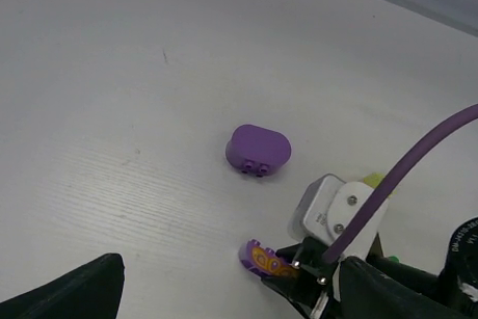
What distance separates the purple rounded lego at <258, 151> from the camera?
406 millimeters
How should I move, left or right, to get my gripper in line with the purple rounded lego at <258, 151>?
Right
